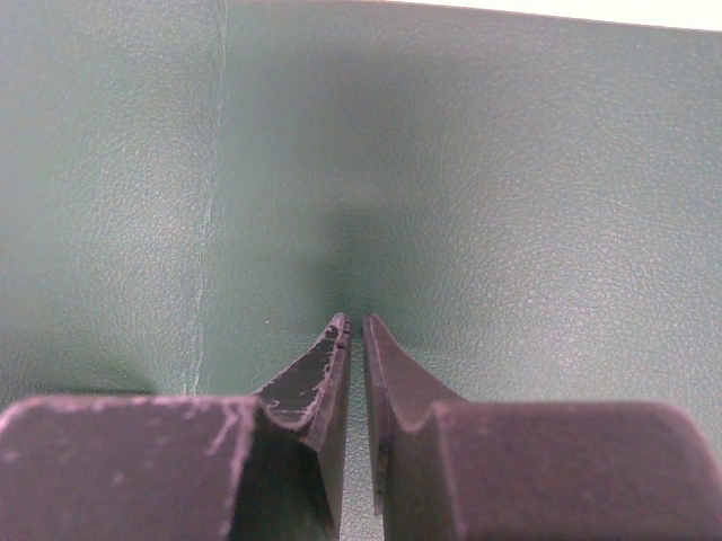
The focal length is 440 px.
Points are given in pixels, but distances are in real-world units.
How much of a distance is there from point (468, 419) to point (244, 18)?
0.147 meters

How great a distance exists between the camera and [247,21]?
13.9 centimetres

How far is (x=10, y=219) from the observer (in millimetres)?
152

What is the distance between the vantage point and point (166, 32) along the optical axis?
0.458 ft

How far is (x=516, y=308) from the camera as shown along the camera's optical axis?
0.469 feet

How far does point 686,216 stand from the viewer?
132 millimetres

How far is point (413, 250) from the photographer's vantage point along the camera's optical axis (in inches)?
5.66

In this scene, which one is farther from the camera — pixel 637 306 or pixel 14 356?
pixel 14 356

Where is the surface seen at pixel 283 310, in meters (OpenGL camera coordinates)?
(-0.027, -0.013, -0.150)

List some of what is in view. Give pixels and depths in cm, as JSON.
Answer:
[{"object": "mat", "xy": [509, 169], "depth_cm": 13.7}]

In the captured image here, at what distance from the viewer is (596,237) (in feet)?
0.446

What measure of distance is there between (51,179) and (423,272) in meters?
0.131

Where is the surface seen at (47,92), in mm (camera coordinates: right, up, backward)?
(-105, 60, -144)

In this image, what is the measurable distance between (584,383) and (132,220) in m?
0.163

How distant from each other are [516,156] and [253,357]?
110mm

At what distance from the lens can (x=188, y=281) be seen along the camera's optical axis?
0.490 feet
